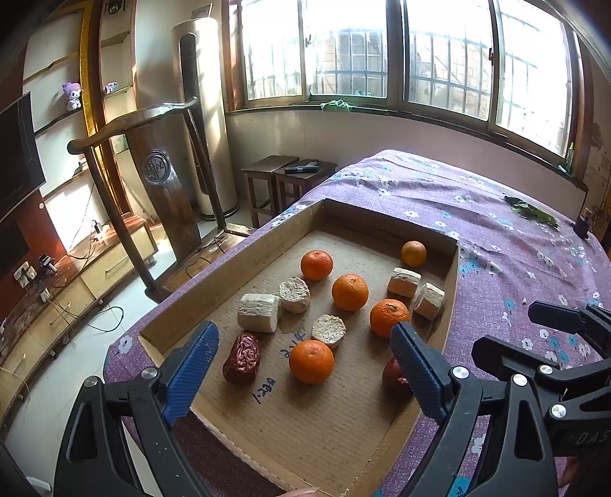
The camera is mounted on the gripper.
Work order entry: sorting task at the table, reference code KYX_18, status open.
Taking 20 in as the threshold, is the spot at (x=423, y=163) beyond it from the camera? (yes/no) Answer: yes
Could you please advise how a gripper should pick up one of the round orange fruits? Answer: Gently, around its sides, without squeezing
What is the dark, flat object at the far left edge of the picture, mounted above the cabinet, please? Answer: A flat-screen television
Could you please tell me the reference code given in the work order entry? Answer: The reference code is KYX_18.
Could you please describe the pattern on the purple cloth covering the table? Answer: It has a floral pattern with white and blue flowers.
